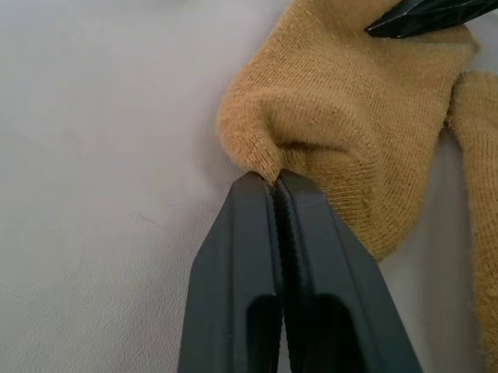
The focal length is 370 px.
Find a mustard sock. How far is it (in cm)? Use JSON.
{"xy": [336, 105], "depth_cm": 11.0}
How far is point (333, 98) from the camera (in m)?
0.12
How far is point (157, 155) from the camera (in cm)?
10.7
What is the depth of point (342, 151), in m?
0.11
